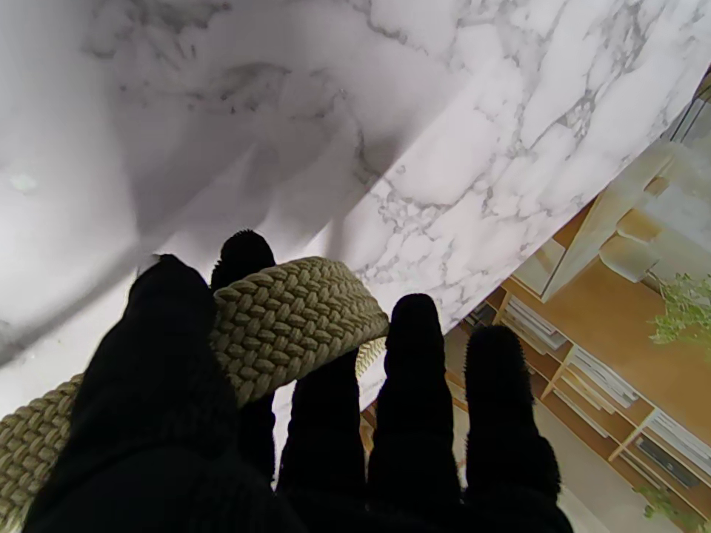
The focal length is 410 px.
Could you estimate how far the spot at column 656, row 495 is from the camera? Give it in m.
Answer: 0.539 metres
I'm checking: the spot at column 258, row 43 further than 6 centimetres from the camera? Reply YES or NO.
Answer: YES
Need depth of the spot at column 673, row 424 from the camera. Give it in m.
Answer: 0.577 metres
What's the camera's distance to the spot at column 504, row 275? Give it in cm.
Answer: 45.3 centimetres
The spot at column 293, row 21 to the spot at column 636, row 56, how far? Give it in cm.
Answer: 26.5 centimetres
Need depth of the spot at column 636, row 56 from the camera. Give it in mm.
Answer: 274 millimetres
